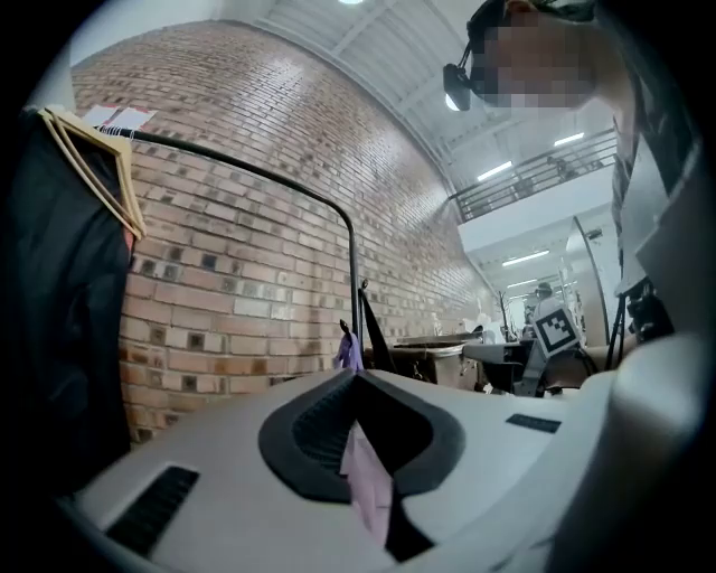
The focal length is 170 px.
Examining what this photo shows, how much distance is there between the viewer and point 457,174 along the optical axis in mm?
3936

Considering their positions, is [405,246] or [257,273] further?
[405,246]

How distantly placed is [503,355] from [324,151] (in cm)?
130.5

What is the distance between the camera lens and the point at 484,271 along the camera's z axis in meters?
4.167

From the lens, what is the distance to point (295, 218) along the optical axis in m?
0.690

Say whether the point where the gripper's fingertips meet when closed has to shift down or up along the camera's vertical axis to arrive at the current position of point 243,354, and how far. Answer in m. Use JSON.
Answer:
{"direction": "down", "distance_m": 0.161}

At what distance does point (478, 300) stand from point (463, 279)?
4.137ft

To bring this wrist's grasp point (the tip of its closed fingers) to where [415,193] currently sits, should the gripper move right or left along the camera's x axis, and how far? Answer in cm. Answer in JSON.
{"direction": "right", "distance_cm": 70.8}

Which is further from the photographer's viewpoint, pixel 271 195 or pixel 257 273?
pixel 271 195

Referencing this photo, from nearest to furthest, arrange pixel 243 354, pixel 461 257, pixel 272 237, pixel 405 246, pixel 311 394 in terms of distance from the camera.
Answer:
pixel 311 394
pixel 243 354
pixel 272 237
pixel 405 246
pixel 461 257

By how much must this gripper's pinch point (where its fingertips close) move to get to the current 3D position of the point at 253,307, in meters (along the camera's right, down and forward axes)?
(-0.358, 0.018, 0.394)

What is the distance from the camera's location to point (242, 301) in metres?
0.482

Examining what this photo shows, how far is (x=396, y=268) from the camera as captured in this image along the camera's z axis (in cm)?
116.3

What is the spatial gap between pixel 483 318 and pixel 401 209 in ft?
3.734

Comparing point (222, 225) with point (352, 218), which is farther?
point (352, 218)

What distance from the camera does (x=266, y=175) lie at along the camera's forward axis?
1.343 ft

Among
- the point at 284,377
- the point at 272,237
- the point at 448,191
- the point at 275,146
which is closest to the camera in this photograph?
the point at 284,377

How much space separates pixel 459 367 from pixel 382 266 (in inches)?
27.93

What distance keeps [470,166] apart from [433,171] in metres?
1.405

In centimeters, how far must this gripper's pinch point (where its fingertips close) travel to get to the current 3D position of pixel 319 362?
58.6

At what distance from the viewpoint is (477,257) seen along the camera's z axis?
364.9 cm

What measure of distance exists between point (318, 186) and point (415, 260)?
38.57 inches

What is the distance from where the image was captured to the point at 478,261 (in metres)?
3.806

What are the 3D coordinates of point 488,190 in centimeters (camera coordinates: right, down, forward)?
(325.3, -239.2, 331.4)

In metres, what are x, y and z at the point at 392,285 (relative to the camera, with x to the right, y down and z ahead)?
(0.212, 0.003, 1.072)

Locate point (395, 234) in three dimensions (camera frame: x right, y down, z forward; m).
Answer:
(0.282, -0.398, 1.266)

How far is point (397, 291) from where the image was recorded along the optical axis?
3.620ft
